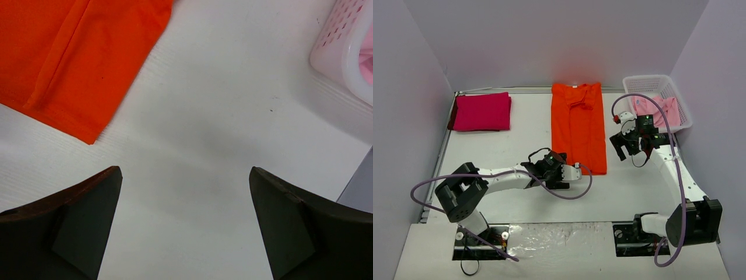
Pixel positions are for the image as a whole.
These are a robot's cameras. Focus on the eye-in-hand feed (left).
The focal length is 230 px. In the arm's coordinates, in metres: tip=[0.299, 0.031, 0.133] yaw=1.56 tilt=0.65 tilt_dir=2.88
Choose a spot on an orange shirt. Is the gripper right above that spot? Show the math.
Orange shirt: pixel (75, 58)
Spot straight below the gripper: (166, 131)
Gap right in the picture ≈ -0.093 m
Gap up in the picture ≈ 0.083 m
Picture right, in the arm's axes = (cos(yaw), sin(yaw)) = (cos(1.56), sin(1.56)) = (0.011, 1.000)
Picture up, in the arm's axes = (-sin(yaw), cos(yaw)) = (-1.000, 0.011)
Move = gap right × picture right + gap up × picture up = -0.093 × (0.011, 1.000) + 0.083 × (-1.000, 0.011) = (-0.084, -0.092) m
New position = tip + move = (0.299, 0.031) + (-0.084, -0.092) = (0.215, -0.061) m
Length of the move = √((-0.084)² + (-0.092)²) = 0.125 m
Lined up (within 0.02 m)? 0.125 ≥ 0.02, so no
